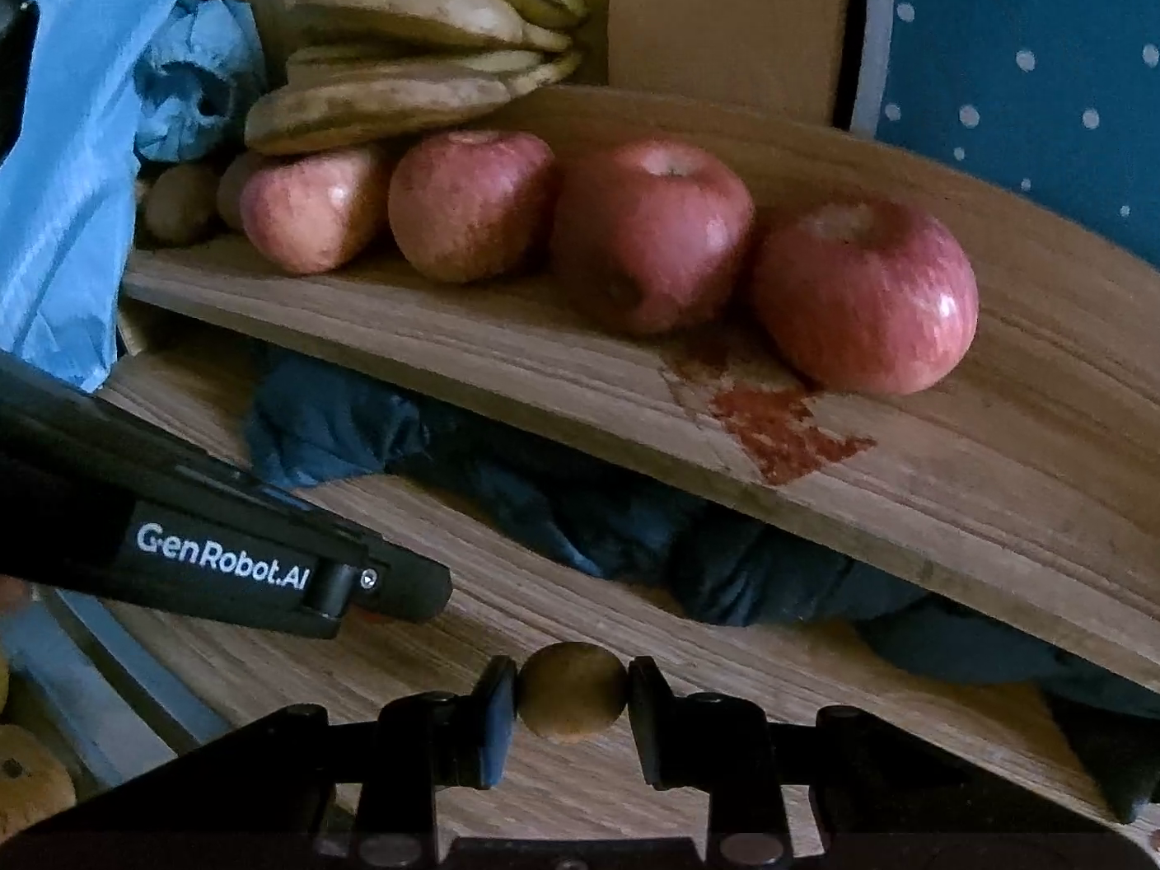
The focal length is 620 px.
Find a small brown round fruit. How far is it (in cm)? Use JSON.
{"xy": [572, 686], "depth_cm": 13.6}
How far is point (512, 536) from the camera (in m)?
0.223
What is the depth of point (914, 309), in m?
0.134
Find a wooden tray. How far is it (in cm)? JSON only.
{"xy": [1048, 489], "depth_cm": 14.9}
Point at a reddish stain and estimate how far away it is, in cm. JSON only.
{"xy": [773, 423], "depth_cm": 16.7}
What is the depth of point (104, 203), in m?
0.227
